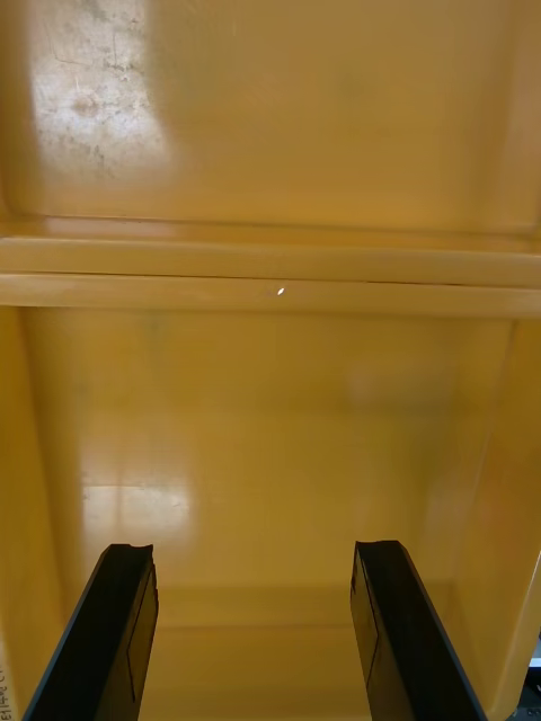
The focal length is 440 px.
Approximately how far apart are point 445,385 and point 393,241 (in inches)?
4.07

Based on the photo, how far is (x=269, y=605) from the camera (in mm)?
341

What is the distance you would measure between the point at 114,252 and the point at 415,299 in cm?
13.5

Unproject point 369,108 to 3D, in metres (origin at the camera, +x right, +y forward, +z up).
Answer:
(0.058, 0.232, 0.127)

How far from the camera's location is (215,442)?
0.959 feet

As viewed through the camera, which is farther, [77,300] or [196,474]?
[196,474]

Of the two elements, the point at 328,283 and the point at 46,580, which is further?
the point at 46,580

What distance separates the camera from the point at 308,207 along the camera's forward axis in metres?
0.248

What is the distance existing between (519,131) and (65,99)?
24.2 centimetres

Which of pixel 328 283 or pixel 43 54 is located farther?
pixel 43 54

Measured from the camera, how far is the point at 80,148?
23.2 cm

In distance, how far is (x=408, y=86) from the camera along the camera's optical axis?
230mm

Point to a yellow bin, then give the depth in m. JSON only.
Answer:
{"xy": [272, 265], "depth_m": 0.194}

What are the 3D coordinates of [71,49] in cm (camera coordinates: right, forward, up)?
(-9.4, 21.7, 15.0)

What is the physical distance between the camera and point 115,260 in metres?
0.191

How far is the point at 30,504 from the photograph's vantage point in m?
0.281

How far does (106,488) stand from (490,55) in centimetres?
34.1

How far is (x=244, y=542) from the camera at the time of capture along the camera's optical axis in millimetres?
321
